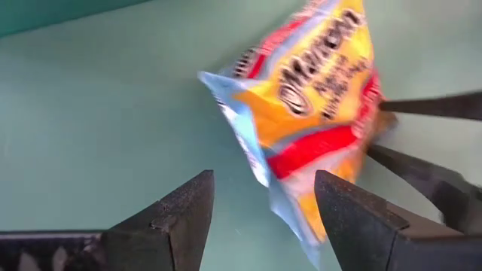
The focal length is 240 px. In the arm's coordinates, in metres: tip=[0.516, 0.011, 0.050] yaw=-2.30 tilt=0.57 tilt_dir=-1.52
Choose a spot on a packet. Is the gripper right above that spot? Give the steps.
Packet: at (297, 93)
Where the gripper would land: (224, 171)
Gap right in the image ≈ 0.028 m
Gap up in the image ≈ 0.045 m
Image right, in the arm's axes = (cos(yaw), sin(yaw)) = (cos(-2.30), sin(-2.30)) = (-0.666, -0.746)
Image up, in the arm's axes = (-sin(yaw), cos(yaw)) = (0.746, -0.666)
Move = gap right * image right + gap up * image up = 0.028 * (-0.666, -0.746) + 0.045 * (0.746, -0.666) = (0.015, -0.051) m
Goal = tip + move = (0.516, 0.011) + (0.015, -0.051) = (0.531, -0.040) m
Distance to move = sqrt(0.015^2 + (-0.051)^2) = 0.053 m
Lined up (within 0.02 m)? 0.053 >= 0.02, so no
